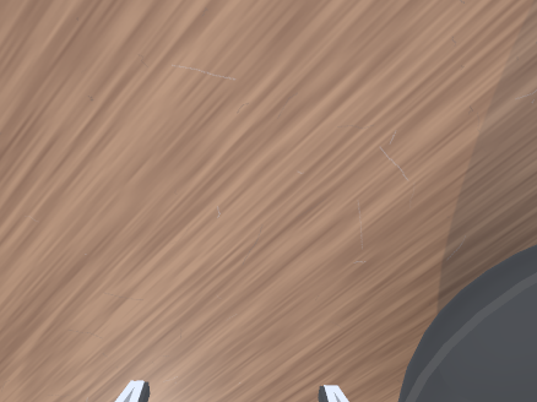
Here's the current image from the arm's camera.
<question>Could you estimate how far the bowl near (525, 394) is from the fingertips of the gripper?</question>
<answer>142mm</answer>
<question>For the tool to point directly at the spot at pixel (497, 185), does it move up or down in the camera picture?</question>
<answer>up</answer>
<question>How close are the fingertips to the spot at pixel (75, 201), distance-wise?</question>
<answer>79mm</answer>
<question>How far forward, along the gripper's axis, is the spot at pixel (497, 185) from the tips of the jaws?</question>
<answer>43mm</answer>
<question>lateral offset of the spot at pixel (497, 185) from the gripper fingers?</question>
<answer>right: 88mm</answer>
